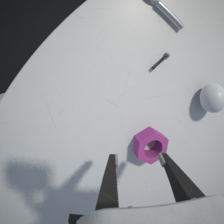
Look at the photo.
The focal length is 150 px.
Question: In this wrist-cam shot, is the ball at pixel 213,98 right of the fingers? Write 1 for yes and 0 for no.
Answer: 1

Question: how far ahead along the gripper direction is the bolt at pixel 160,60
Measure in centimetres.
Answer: About 6cm.

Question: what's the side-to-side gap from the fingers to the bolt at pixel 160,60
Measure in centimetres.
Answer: 3cm to the right.

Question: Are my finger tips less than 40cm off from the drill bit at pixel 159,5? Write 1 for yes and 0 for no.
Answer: 1

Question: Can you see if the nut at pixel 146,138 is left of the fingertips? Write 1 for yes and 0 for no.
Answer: 0

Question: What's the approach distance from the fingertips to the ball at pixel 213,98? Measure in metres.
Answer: About 0.04m.

